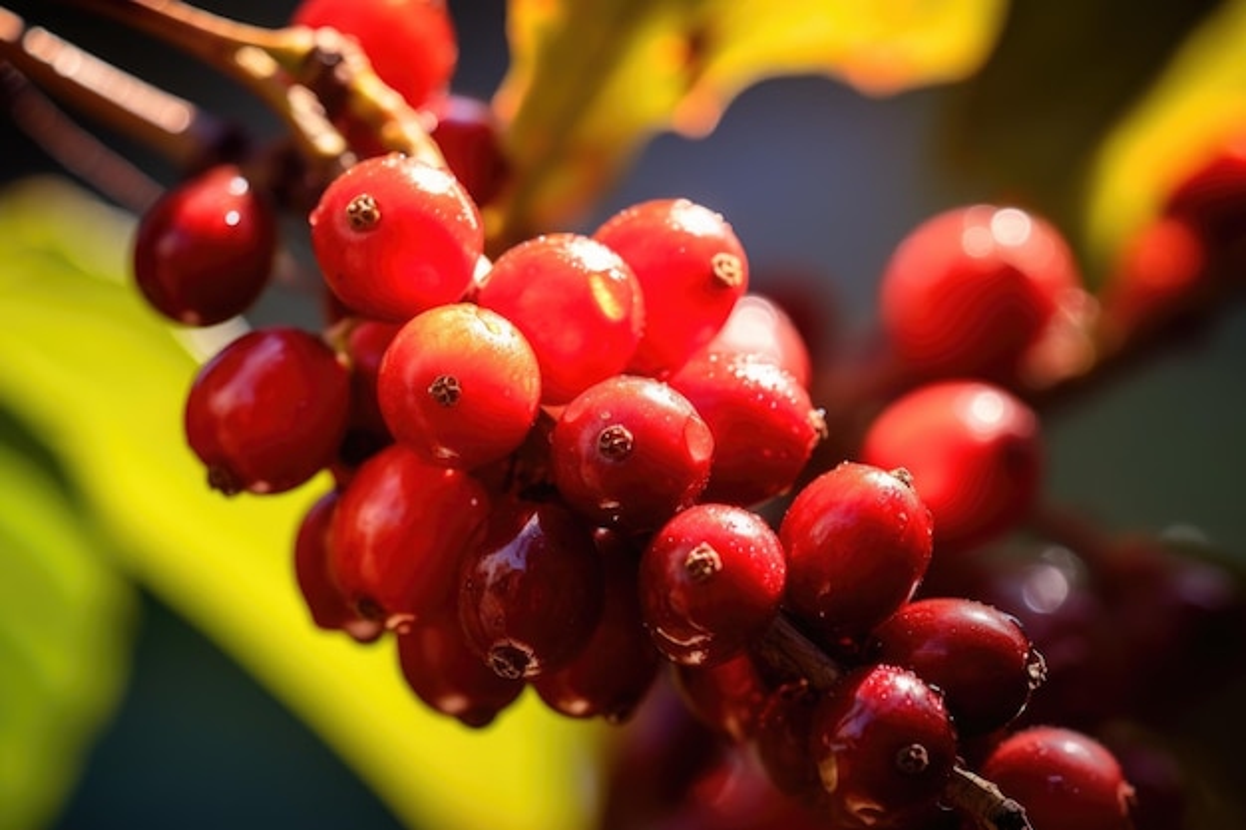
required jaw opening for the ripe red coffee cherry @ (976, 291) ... 12 millimeters
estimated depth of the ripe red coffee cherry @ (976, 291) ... 163 millimeters
